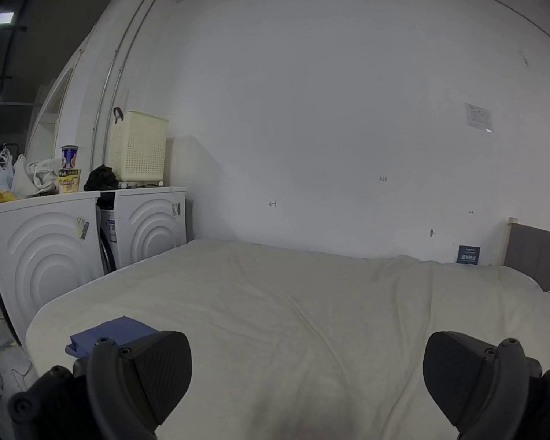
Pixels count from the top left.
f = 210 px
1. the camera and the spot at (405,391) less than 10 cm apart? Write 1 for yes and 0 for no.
0
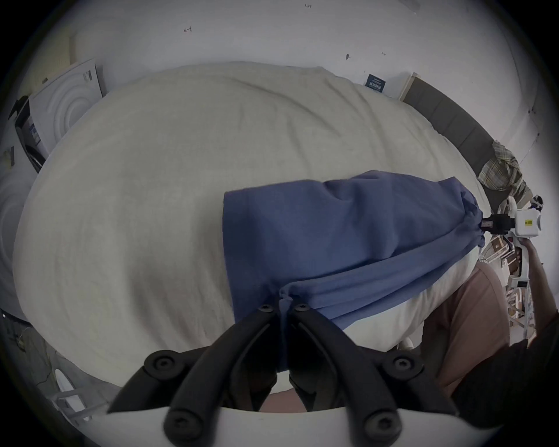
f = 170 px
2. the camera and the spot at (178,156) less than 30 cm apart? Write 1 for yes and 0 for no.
1
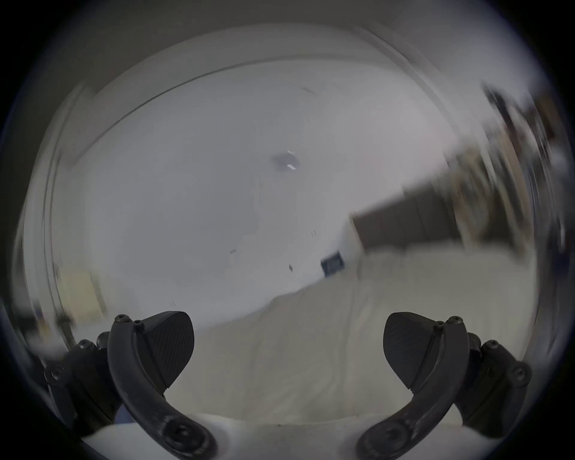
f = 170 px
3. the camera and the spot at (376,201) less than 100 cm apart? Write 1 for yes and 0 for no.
0
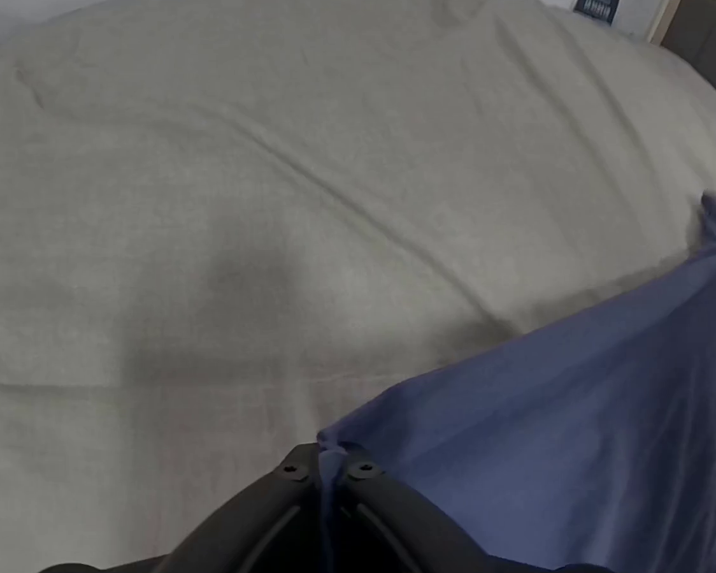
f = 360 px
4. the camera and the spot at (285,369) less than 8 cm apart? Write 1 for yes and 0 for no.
0
